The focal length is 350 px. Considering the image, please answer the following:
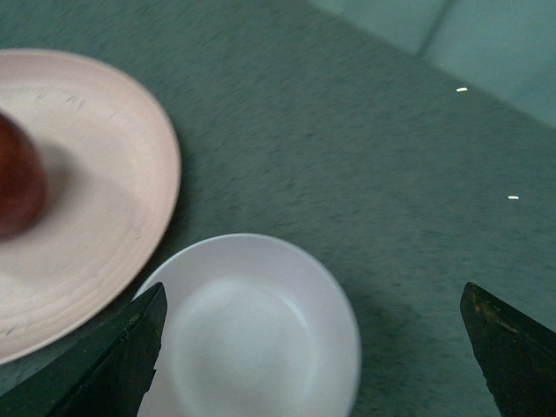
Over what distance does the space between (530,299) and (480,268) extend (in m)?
0.04

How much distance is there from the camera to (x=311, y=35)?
0.37 metres

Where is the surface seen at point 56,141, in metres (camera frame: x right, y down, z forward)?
(-0.177, -0.054, 0.279)

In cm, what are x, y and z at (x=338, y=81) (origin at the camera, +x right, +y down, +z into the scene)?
(6.0, -12.4, 34.5)

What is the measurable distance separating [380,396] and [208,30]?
1.189 ft

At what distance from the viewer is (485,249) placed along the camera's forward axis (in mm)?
273

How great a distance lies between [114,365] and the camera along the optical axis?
0.07 meters

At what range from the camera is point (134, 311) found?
8.6 centimetres

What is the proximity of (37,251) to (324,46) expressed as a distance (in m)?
0.32

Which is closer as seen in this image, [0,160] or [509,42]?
[0,160]

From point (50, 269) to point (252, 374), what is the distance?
0.492 ft

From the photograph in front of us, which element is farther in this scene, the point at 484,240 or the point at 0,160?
the point at 484,240

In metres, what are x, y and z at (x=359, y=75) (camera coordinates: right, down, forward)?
(0.081, -0.133, 0.352)

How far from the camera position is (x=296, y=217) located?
0.27m

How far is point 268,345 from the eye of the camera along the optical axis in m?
0.22

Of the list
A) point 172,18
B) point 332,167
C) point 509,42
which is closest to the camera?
point 332,167

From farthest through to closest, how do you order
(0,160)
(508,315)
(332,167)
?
1. (332,167)
2. (0,160)
3. (508,315)

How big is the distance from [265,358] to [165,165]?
148 millimetres

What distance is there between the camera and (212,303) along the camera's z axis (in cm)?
22.4

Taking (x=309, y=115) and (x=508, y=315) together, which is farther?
(x=309, y=115)

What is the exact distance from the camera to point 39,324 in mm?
209

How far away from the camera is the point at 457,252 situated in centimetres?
26.9

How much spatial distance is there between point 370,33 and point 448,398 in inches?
13.88
